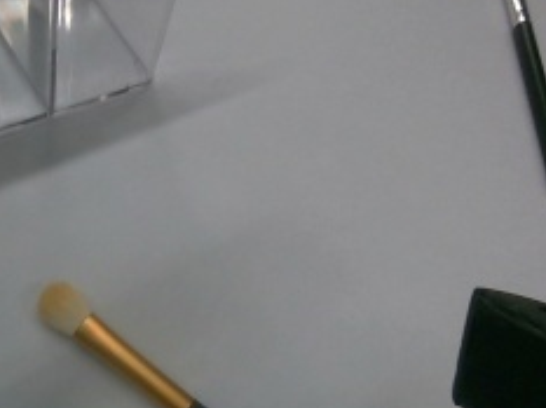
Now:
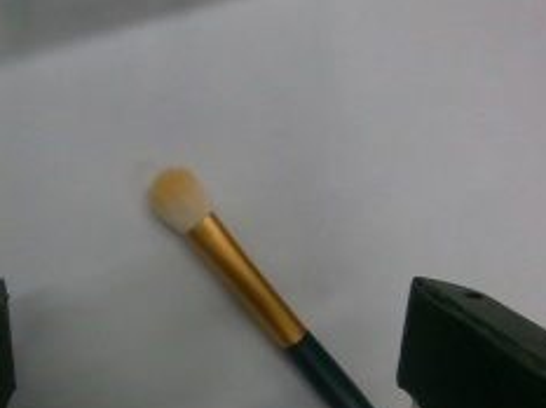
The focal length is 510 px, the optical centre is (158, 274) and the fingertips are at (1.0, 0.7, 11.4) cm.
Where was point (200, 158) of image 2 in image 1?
[79, 276]
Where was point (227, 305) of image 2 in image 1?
[119, 392]
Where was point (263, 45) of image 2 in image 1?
[121, 180]
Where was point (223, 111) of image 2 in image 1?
[93, 233]
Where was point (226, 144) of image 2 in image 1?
[99, 258]
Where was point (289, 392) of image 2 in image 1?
out of view
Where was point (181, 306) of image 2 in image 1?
[73, 398]
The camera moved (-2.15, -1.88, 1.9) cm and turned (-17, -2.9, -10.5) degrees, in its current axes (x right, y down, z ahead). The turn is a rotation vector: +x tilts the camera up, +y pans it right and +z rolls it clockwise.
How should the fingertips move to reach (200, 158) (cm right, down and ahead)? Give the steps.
Same point in image 1: (79, 276)
Lens distortion: small
Without the rotation = (79, 276) rotated by (17, 2.9, 10.5) degrees = (117, 109)
Shift in x = 117 - 200 = -83 px
Pixels from centre = 117 - 158 = -41 px
Depth = (focal length * move right - pixels from centre * move ahead) / shift = (510 * (-2.15) - (-41) * 1.9) / (-83) = (-1096.5 - (-77.9)) / (-83) = -1018.6 / (-83) = 12.3 cm
Right of the camera = (x - centre x) * depth / focal length = (200 - 158) * 12.3 / 510 = 1.0 cm
Down from the camera = (y - centre y) * depth / focal length = (158 - 274) * 12.3 / 510 = -2.8 cm
Offset = (right, down, depth) - fingertips = (1.0, -2.8, 12.3) - (1.0, 0.7, 11.4) = (0.0, -3.5, 0.9) cm
Between the fingers? no
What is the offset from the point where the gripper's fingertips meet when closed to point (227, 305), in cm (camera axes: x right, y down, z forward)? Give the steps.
Same point in image 1: (119, 392)
Lens distortion: small
Without the rotation = (119, 392) rotated by (17, 2.9, 10.5) degrees = (139, 233)
Shift in x = 139 - 227 = -88 px
Pixels from centre = 139 - 158 = -19 px
Depth = (focal length * move right - pixels from centre * move ahead) / shift = (510 * (-2.15) - (-19) * 1.9) / (-88) = (-1096.5 - (-36.1)) / (-88) = -1060.4 / (-88) = 12.1 cm
Right of the camera = (x - centre x) * depth / focal length = (227 - 158) * 12.1 / 510 = 1.6 cm
Down from the camera = (y - centre y) * depth / focal length = (305 - 274) * 12.1 / 510 = 0.7 cm
Offset = (right, down, depth) - fingertips = (1.6, 0.7, 12.1) - (1.0, 0.7, 11.4) = (0.6, 0.0, 0.7) cm
Between the fingers? maybe
